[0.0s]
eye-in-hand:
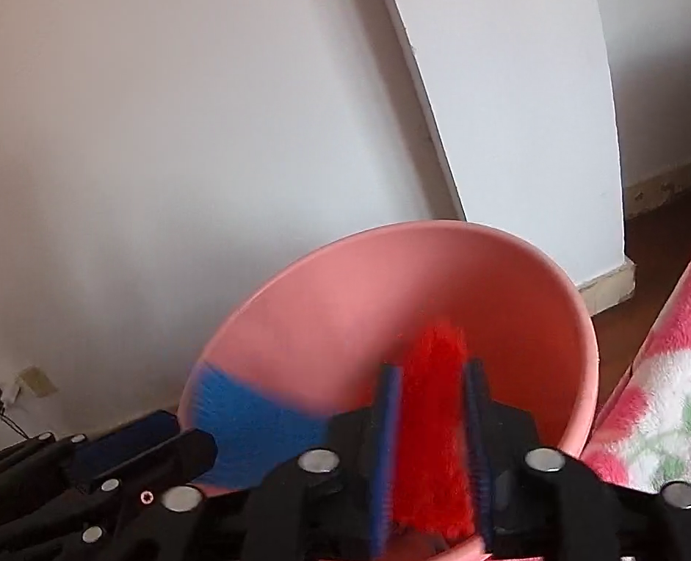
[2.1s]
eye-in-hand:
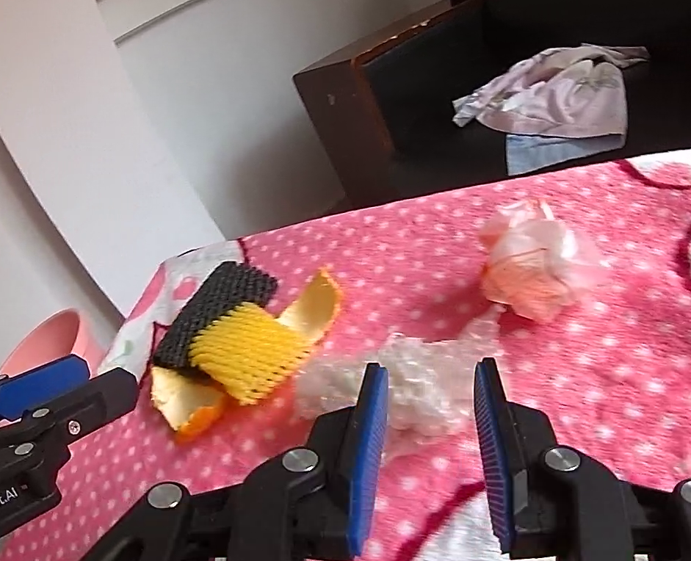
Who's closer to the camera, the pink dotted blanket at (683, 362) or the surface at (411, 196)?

The pink dotted blanket at (683, 362)

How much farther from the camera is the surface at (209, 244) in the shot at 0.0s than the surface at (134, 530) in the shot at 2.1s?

71.0 cm

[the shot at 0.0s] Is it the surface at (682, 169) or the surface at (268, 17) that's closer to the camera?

The surface at (268, 17)

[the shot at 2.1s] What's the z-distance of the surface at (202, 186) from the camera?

~113.6 cm

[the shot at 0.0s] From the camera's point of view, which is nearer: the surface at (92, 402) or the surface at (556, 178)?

The surface at (556, 178)

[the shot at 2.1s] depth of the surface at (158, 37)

~94.3 cm

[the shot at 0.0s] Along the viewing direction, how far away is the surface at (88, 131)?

~63.2 cm

